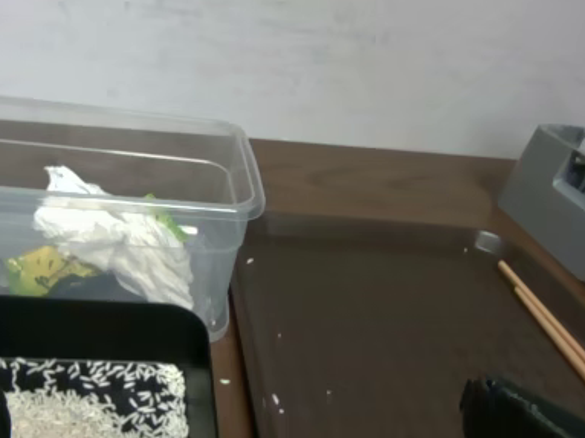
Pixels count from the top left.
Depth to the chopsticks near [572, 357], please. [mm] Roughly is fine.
390

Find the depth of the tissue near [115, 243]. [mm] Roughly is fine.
275

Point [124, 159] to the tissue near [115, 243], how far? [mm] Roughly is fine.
121

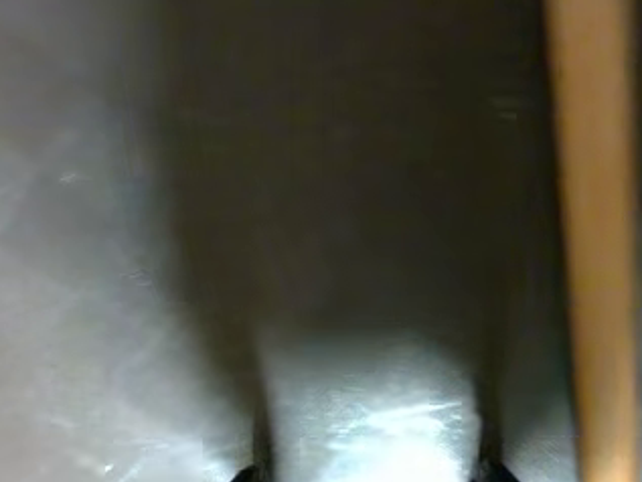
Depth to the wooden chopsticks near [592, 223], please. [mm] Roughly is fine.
77

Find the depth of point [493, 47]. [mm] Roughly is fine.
73

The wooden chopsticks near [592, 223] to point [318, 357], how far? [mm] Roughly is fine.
39

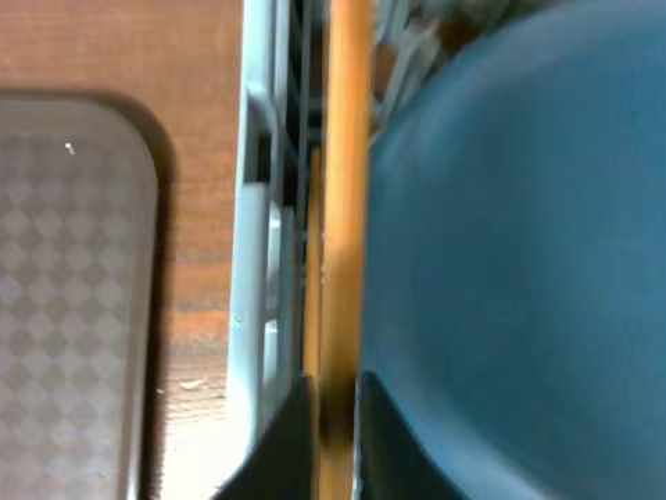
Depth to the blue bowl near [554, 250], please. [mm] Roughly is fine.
122

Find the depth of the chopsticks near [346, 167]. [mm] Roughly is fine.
84

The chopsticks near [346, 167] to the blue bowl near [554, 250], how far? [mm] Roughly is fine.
71

